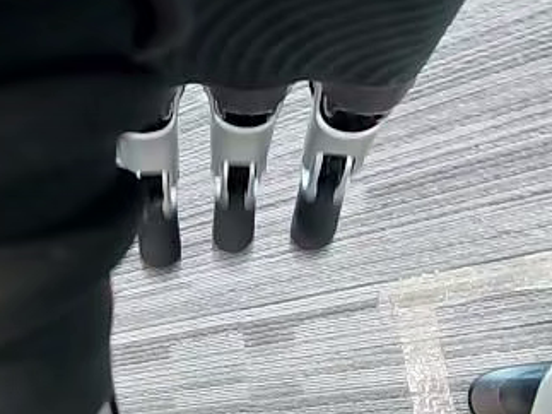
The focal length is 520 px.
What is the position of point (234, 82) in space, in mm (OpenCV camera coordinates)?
(-7, -19, 83)

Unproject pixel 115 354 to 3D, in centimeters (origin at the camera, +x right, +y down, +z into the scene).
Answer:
(-22.1, 20.3, 67.4)

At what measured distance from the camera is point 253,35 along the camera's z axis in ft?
0.234

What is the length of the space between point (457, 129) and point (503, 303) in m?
0.191

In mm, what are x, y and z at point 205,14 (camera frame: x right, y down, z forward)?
(-9, -23, 65)

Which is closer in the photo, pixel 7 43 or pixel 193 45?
pixel 7 43

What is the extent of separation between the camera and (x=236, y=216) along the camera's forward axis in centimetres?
17.3

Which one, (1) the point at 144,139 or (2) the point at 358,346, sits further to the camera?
(2) the point at 358,346

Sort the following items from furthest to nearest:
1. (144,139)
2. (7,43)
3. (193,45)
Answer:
(144,139)
(193,45)
(7,43)

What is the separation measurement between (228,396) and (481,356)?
0.926ft

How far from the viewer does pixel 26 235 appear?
4.9 cm

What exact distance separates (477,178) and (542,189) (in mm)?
59

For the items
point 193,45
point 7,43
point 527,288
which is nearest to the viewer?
point 7,43

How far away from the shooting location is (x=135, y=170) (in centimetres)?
11.7

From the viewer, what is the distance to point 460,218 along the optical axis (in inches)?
22.49

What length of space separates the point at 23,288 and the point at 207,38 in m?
0.041

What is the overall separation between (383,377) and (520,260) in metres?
0.179

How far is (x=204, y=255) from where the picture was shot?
66.4 cm

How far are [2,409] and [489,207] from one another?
57.0 cm

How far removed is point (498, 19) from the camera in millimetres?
611

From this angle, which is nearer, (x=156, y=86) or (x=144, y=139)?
(x=156, y=86)

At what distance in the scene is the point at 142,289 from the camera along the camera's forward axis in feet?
2.244

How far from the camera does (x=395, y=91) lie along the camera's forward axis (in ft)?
0.357
